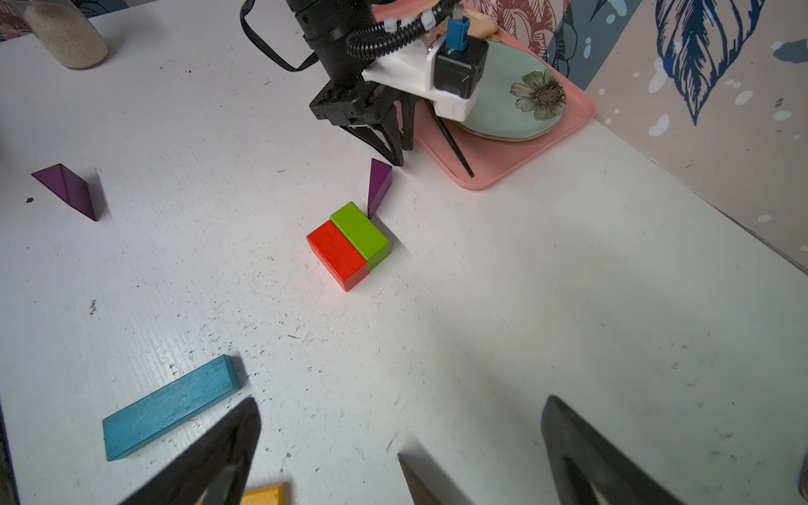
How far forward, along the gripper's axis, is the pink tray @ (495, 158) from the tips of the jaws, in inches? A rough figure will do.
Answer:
13
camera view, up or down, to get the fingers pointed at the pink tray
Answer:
up
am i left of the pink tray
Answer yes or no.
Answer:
Yes.
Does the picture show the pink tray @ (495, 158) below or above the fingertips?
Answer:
Above.
